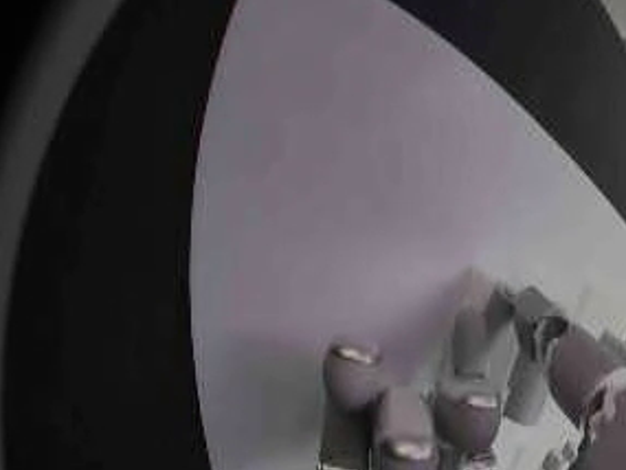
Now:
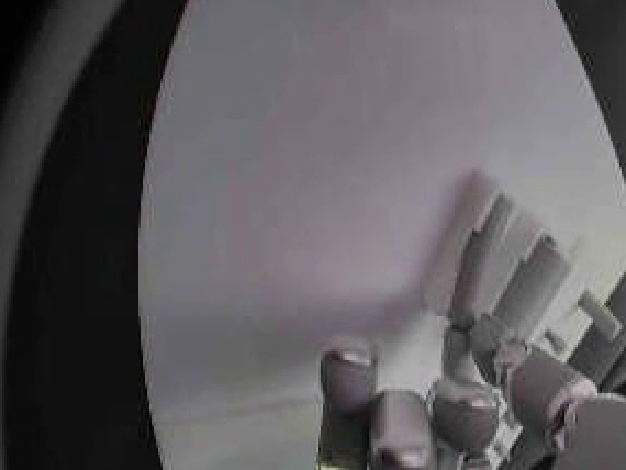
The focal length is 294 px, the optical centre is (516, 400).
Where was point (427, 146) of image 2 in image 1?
[415, 263]
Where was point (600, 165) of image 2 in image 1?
[591, 214]
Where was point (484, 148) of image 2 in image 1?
[468, 245]
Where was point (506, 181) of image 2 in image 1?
[497, 265]
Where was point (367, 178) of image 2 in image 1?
[369, 306]
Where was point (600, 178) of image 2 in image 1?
[594, 226]
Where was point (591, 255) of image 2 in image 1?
[603, 298]
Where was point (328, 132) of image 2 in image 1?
[327, 281]
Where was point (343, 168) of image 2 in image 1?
[347, 304]
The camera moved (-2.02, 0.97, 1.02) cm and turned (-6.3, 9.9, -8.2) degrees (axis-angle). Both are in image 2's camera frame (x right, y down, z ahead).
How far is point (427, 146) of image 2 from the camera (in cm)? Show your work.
Same point in image 1: (415, 263)
Lens distortion: too large to triangulate
Depth ~ 8.8 cm
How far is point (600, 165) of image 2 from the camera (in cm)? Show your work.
Same point in image 1: (591, 214)
Lens distortion: too large to triangulate
Depth ~ 16.6 cm
